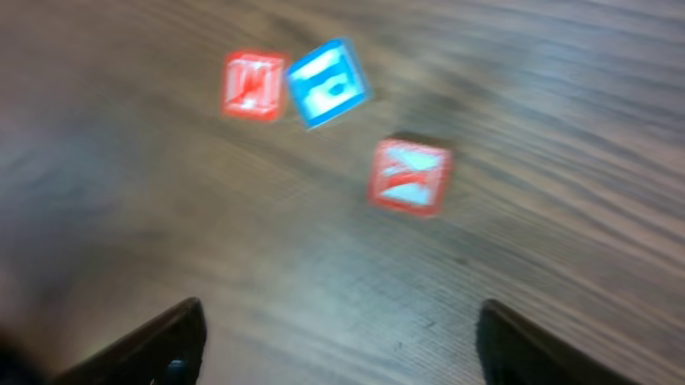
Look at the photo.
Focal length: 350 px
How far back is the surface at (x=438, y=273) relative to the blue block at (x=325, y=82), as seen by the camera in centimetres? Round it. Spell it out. Three centimetres
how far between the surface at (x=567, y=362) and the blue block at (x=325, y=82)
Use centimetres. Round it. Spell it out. Thirteen centimetres
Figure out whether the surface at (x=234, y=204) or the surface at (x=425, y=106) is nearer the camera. The surface at (x=425, y=106)
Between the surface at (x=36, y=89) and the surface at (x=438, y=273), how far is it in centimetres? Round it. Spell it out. Thirty centimetres
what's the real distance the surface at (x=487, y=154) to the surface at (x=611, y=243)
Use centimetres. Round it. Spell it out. Seven centimetres
